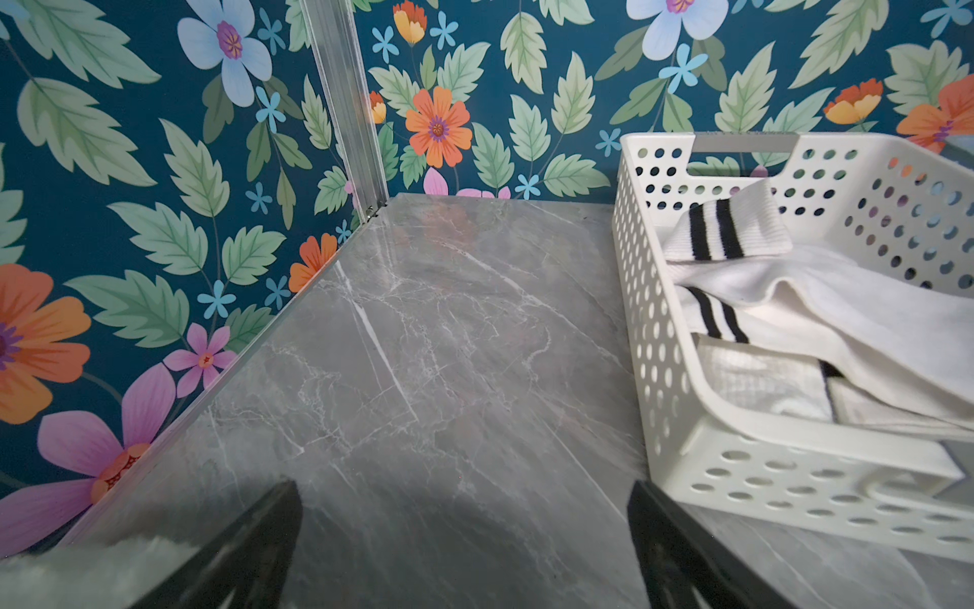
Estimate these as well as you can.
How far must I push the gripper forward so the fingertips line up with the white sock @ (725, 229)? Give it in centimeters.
I'd say 18.8 cm.
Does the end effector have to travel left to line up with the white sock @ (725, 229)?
No
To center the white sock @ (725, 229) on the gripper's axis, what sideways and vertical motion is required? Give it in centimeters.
The gripper should go 19.0 cm right and 2.1 cm up.
